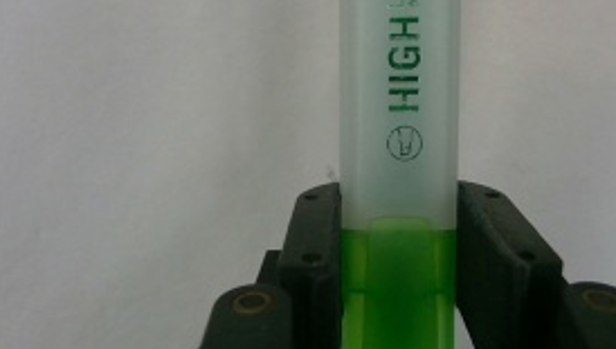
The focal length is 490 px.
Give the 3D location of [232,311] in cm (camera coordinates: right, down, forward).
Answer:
(-1.0, 1.9, 6.8)

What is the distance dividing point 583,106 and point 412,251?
105 mm

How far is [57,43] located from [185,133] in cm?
4.6

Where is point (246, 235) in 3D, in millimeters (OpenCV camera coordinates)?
(-18, 18, 147)

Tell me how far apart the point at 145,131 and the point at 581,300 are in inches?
4.93

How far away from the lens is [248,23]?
0.506 feet

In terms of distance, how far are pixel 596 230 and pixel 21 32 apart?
0.186 m

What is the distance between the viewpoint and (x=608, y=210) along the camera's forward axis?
14.8cm

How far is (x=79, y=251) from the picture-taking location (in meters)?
0.146

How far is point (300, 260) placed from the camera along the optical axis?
0.074 meters

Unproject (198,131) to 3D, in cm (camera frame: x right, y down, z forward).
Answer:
(-3.2, -1.3, 15.0)

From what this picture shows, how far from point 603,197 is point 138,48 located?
6.01 inches

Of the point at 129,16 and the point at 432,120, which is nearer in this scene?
the point at 432,120

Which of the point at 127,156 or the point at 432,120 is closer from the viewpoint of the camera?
the point at 432,120

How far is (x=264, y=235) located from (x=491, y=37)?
9.6 centimetres

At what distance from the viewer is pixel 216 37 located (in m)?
0.154

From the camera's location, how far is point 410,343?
0.278 feet

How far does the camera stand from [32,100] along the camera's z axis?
0.151 m

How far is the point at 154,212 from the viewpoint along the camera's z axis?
5.81 inches

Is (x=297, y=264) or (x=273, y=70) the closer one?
(x=297, y=264)

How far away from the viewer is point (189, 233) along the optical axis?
14.7 cm
